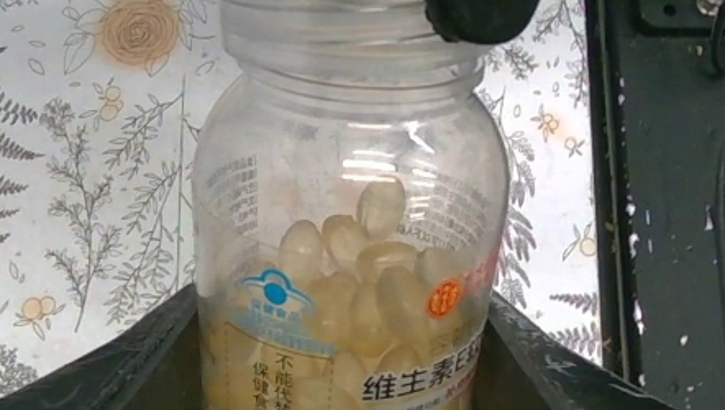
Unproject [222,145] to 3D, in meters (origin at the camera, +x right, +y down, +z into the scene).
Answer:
(-0.020, -0.009, 0.101)

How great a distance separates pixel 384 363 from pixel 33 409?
4.7 centimetres

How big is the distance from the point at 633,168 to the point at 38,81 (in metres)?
0.307

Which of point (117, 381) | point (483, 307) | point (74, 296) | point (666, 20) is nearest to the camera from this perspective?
point (117, 381)

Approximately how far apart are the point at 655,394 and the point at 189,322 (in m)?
0.263

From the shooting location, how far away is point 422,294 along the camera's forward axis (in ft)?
0.326

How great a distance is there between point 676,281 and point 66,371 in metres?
0.301

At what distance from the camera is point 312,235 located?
96 millimetres

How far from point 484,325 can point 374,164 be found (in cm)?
4.0

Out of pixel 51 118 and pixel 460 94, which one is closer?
pixel 460 94

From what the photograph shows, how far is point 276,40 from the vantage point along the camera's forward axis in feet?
0.290

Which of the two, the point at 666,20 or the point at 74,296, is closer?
the point at 74,296

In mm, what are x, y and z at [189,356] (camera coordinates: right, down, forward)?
(-30, 26, 119)

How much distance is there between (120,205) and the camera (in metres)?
0.347

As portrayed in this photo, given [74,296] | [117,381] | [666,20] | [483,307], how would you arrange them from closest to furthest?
[117,381], [483,307], [74,296], [666,20]

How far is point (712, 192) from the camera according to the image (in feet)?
1.116

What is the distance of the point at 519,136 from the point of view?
352 millimetres

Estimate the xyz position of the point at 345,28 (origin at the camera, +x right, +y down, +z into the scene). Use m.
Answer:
(-0.002, -0.021, 0.086)

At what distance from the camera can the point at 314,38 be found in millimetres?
87

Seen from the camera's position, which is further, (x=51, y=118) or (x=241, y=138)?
(x=51, y=118)

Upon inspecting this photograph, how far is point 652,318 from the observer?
1.069 ft

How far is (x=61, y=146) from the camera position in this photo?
14.05 inches

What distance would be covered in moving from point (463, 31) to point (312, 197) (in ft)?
0.096
